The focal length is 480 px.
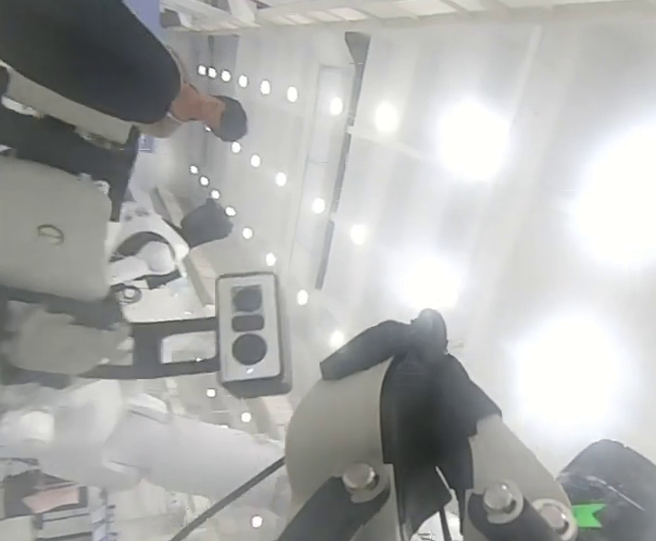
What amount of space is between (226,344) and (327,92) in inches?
260.16

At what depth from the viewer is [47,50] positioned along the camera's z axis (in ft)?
0.731

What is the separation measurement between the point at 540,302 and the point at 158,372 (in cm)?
330.0

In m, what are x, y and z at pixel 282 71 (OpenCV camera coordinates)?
(-0.425, -2.441, 7.306)

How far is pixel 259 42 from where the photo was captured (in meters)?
7.676

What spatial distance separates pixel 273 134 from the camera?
745.3cm

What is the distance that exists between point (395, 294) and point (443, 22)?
235.5 centimetres

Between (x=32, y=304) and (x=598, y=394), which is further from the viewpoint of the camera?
(x=598, y=394)

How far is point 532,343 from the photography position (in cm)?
315.8

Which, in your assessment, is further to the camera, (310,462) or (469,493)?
(310,462)

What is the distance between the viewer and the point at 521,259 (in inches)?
133.28

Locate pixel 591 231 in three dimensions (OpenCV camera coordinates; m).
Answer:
(1.634, -0.243, 2.824)

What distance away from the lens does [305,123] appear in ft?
22.717

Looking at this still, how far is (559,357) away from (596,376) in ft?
0.932

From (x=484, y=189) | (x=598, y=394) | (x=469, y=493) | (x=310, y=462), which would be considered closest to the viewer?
(x=469, y=493)

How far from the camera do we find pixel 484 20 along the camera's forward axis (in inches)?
146.26

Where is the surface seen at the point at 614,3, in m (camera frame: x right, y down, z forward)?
(1.592, -1.432, 2.730)

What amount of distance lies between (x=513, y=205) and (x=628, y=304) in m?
1.185

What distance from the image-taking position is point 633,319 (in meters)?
2.532

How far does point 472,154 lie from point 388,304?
6.296 ft

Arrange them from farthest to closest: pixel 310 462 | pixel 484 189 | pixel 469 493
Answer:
pixel 484 189 → pixel 310 462 → pixel 469 493

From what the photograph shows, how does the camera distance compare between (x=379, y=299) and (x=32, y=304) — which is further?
(x=379, y=299)

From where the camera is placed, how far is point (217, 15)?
7.374 metres
